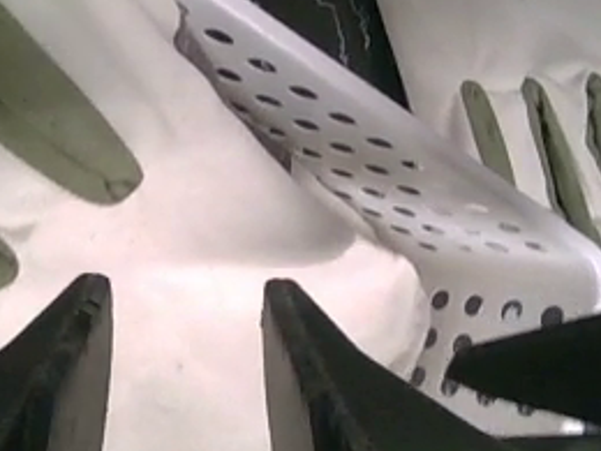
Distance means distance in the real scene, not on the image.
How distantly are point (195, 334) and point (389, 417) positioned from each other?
0.570ft

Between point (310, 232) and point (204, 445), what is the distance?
0.067m

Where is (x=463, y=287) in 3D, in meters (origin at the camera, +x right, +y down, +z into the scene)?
(0.054, 0.021, 0.317)

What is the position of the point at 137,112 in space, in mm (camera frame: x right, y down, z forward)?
(-35, -24, 191)

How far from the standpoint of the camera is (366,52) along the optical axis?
1.153 ft

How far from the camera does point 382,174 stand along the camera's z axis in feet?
0.930

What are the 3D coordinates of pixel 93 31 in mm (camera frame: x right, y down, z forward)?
(-41, -38, 174)

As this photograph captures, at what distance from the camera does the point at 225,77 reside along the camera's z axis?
0.249 metres

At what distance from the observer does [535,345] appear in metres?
0.213

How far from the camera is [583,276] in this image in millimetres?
295

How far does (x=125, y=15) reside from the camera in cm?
17.7

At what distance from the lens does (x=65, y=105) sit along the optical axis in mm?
182

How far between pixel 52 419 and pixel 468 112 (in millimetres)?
299

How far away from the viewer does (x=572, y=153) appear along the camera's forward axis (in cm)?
40.4

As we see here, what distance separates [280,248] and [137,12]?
9.6 centimetres

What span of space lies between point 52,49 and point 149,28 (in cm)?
2.2

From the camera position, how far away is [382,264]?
0.985ft
